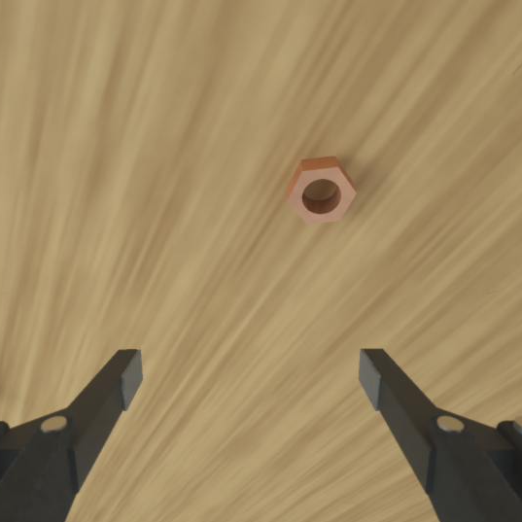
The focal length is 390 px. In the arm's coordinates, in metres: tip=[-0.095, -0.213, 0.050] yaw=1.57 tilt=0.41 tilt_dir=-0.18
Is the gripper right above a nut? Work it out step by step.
Nut: pixel (325, 206)
Going straight down, the gripper lands at: (258, 267)
Error right in the picture ≈ 0.022 m
Error up in the picture ≈ 0.031 m
Picture right, in the arm's axes = (cos(yaw), sin(yaw)) = (cos(1.57), sin(1.57)) = (0.001, 1.000)
Picture up, in the arm's axes = (-sin(yaw), cos(yaw)) = (-1.000, 0.001)
Move = error right × picture right + error up × picture up = 0.022 × (0.001, 1.000) + 0.031 × (-1.000, 0.001) = (-0.031, 0.022) m
New position = tip + move = (-0.095, -0.213) + (-0.031, 0.022) = (-0.126, -0.191) m
Length of the move = √((-0.031)² + 0.022²) = 0.038 m
Lined up (within 0.02 m)? 0.038 ≥ 0.02, so no
